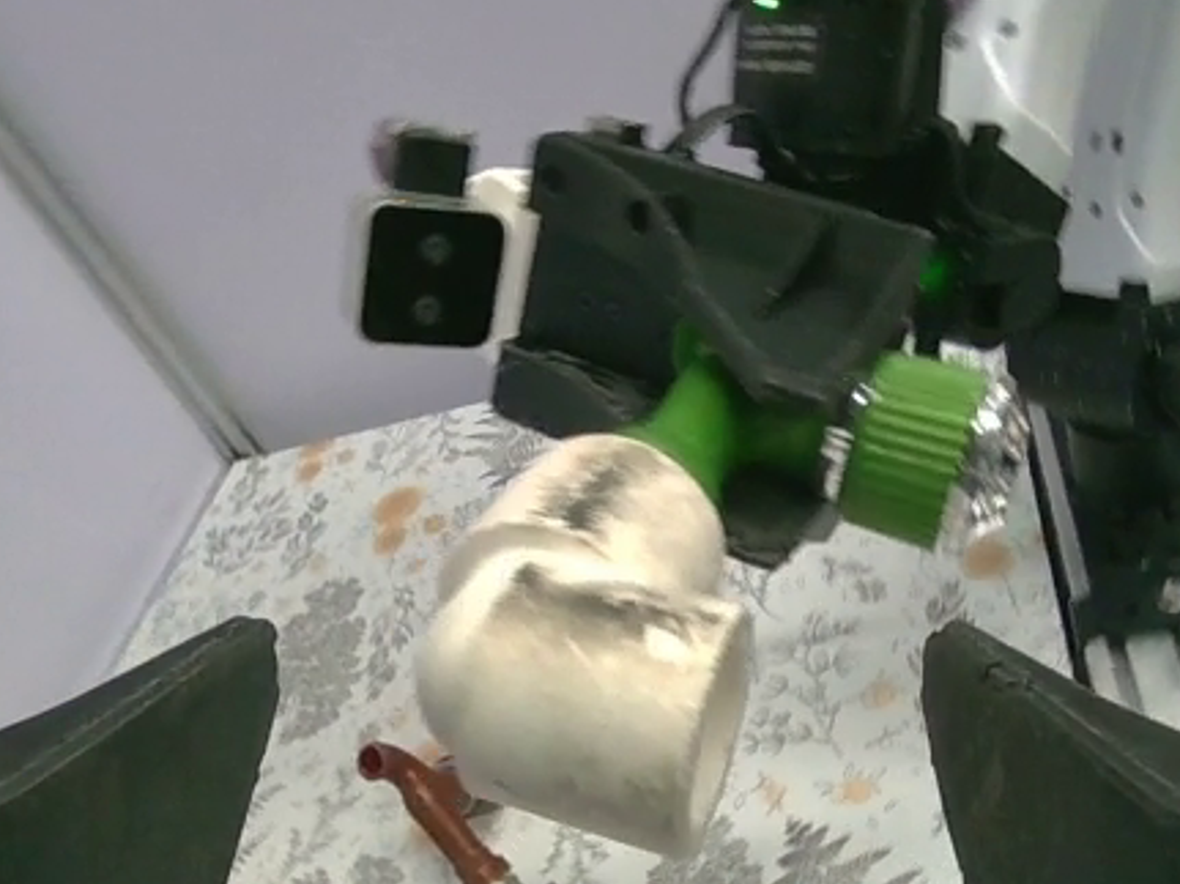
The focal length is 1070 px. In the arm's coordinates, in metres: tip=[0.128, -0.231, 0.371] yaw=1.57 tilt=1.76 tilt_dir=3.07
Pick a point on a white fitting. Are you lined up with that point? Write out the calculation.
White fitting: pixel (587, 658)
Spot straight below the gripper: (592, 639)
Offset right in the picture ≈ 0.005 m
Offset up in the picture ≈ -0.017 m
Picture right, in the arm's axes = (cos(yaw), sin(yaw)) = (cos(1.57), sin(1.57)) = (0.001, 1.000)
Picture up, in the arm's axes = (-sin(yaw), cos(yaw)) = (-1.000, 0.001)
Move = offset right · picture right + offset up · picture up = 0.005 · (0.001, 1.000) + (-0.017) · (-1.000, 0.001) = (0.017, 0.005) m
Target = tip + move = (0.128, -0.231) + (0.017, 0.005) = (0.145, -0.226) m
Distance to move = √(0.017² + 0.005²) = 0.018 m
Lined up (within 0.02 m)? 0.018 < 0.02, so yes
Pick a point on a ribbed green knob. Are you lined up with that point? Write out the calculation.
Ribbed green knob: pixel (921, 409)
Spot straight below the gripper: (592, 639)
Offset right in the picture ≈ 0.056 m
Offset up in the picture ≈ 0.065 m
Picture right, in the arm's axes = (cos(yaw), sin(yaw)) = (cos(1.57), sin(1.57)) = (0.001, 1.000)
Picture up, in the arm's axes = (-sin(yaw), cos(yaw)) = (-1.000, 0.001)
Move = offset right · picture right + offset up · picture up = 0.056 · (0.001, 1.000) + 0.065 · (-1.000, 0.001) = (-0.065, 0.056) m
Target = tip + move = (0.128, -0.231) + (-0.065, 0.056) = (0.063, -0.175) m
Distance to move = √((-0.065)² + 0.056²) = 0.086 m
Lined up (within 0.02 m)? 0.086 ≥ 0.02, so no
